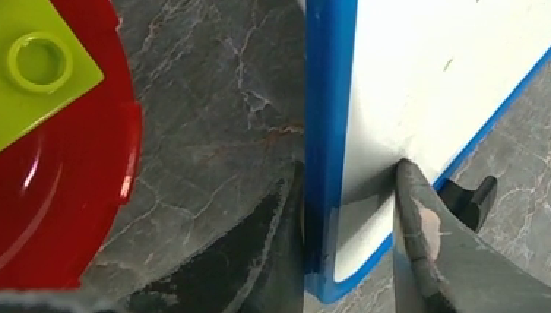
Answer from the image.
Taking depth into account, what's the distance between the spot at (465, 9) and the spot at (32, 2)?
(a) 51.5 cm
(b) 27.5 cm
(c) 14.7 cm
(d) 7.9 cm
(d) 7.9 cm
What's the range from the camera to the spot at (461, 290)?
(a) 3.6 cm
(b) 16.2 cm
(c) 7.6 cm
(c) 7.6 cm
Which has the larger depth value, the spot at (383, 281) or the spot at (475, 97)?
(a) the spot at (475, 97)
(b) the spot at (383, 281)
(b) the spot at (383, 281)
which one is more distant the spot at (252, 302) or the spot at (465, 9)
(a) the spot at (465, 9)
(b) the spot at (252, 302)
(a) the spot at (465, 9)
